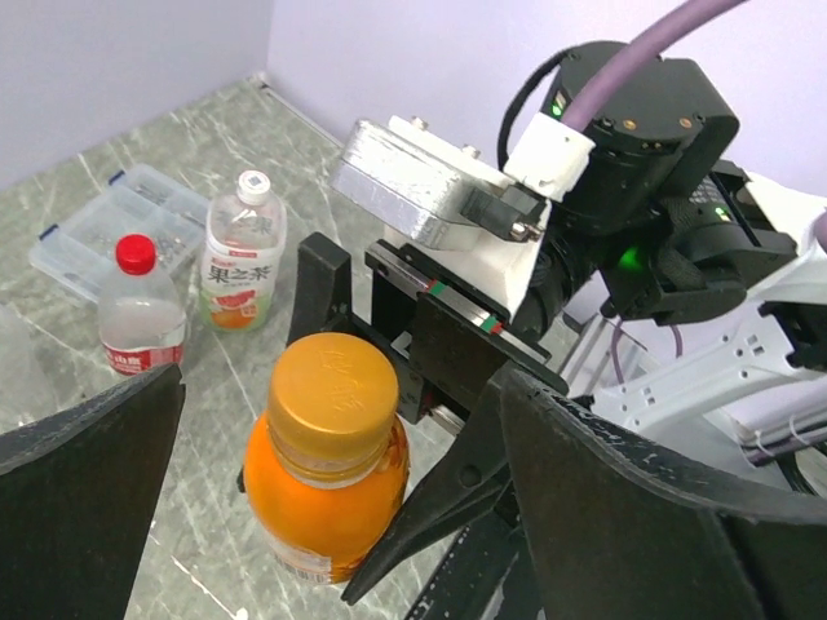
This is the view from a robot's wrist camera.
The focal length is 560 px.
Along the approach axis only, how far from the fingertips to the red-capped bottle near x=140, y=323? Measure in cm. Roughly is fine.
Approx. 24 cm
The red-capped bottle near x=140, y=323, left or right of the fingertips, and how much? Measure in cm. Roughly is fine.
20 cm to the left
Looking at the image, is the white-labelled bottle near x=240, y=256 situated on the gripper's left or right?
Left
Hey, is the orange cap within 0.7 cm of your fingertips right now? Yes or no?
No
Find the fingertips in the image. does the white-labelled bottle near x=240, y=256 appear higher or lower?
Higher
